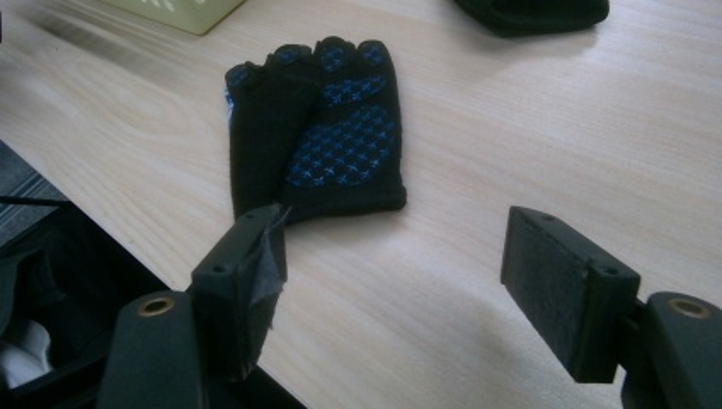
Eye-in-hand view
the depth at the spot at pixel (331, 341), in millimetres? Leave out the unit.
129
distance from camera to the spot at pixel (474, 334), in millimetres? Leave out the unit.
123
Can you tell how far the spot at pixel (24, 51) is from the camera, in millimetres? Leave out the unit.
275
